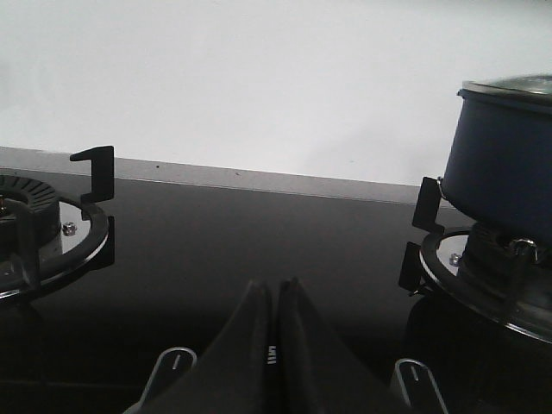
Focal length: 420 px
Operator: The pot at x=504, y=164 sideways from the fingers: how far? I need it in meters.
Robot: right by 0.15 m
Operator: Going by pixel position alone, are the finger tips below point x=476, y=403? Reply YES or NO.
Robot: NO
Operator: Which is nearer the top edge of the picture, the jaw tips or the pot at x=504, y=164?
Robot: the pot at x=504, y=164
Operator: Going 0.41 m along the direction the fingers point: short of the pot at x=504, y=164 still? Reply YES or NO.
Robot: NO
